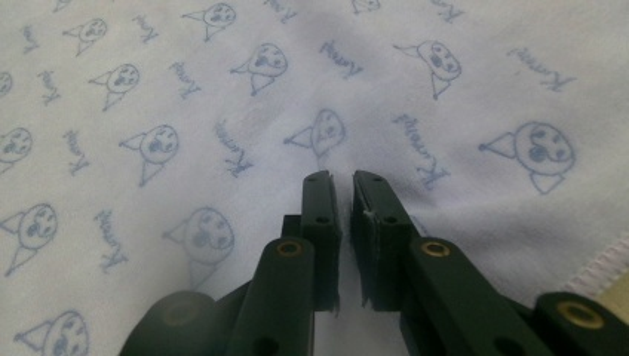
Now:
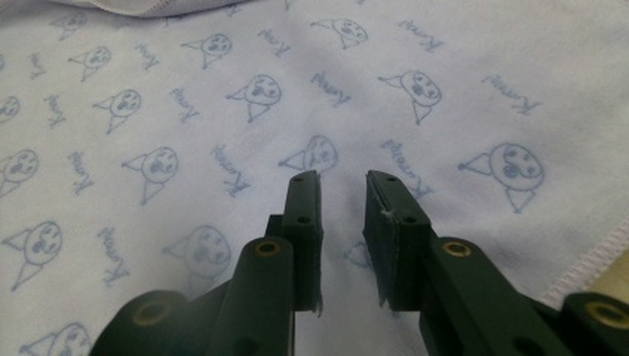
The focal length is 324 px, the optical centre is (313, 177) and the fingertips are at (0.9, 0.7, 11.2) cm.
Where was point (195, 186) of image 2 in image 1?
[195, 166]
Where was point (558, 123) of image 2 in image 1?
[594, 101]
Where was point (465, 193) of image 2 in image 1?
[484, 177]
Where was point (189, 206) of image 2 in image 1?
[190, 188]
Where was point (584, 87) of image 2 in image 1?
[626, 60]
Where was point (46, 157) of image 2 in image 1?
[40, 136]
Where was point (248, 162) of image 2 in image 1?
[252, 140]
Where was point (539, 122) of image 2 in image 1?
[572, 99]
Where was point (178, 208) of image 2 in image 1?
[179, 189]
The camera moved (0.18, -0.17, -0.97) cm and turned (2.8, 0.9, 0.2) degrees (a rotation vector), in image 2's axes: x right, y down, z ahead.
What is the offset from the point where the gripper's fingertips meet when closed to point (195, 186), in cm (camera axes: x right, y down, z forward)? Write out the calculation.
In image 1: (195, 166)
Lens distortion: small
Without the rotation = (195, 166) rotated by (-2.8, -0.9, -0.2) degrees = (189, 182)
Disparity in x = 189 - 195 = -6 px, too small to triangulate
Depth by eye ≈ 14.2 cm
Right of the camera = (x - centre x) × depth / focal length = (195 - 313) × 14.2 / 324 = -5.2 cm
Down from the camera = (y - centre y) × depth / focal length = (186 - 177) × 14.2 / 324 = 0.4 cm
Offset = (right, down, depth) - fingertips = (-5.2, 0.4, 14.2) - (0.9, 0.7, 11.2) = (-6.1, -0.3, 3.0) cm
Between the fingers? no
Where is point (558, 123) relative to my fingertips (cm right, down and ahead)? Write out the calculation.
In image 1: (594, 101)
Lens distortion: small
Without the rotation = (594, 101) rotated by (-2.8, -0.9, -0.2) degrees = (582, 117)
Disparity in x = 582 - 558 = 24 px
Pixels from centre = 582 - 313 = 269 px
Depth = (focal length × move right - pixels from centre × move ahead) / disparity = (324 × 0.18 - 269 × (-0.97)) / 24 = (58.32 - (-260.93)) / 24 = 319.25 / 24 = 13.3 cm
Right of the camera = (x - centre x) × depth / focal length = (558 - 313) × 13.3 / 324 = 10.1 cm
Down from the camera = (y - centre y) × depth / focal length = (123 - 177) × 13.3 / 324 = -2.2 cm
Offset = (right, down, depth) - fingertips = (10.1, -2.2, 13.3) - (0.9, 0.7, 11.2) = (9.2, -2.9, 2.1) cm
Between the fingers? no
